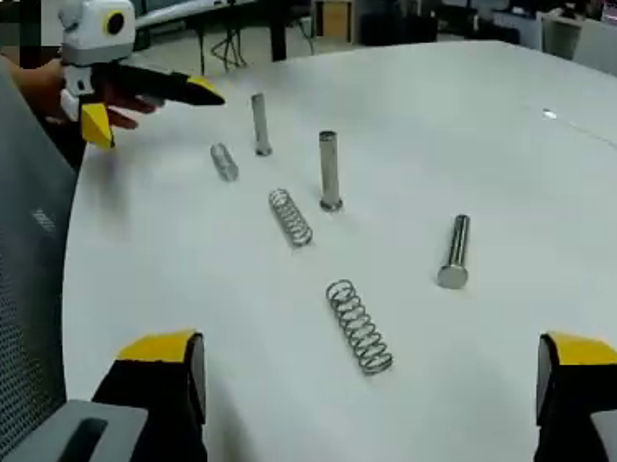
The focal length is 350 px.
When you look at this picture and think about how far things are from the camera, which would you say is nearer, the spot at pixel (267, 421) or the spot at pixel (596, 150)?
spot at pixel (267, 421)
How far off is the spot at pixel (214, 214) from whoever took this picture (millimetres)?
262
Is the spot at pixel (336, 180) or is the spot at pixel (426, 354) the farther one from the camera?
spot at pixel (336, 180)
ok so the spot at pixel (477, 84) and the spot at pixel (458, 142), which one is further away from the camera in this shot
spot at pixel (477, 84)
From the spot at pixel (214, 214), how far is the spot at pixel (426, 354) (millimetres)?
182
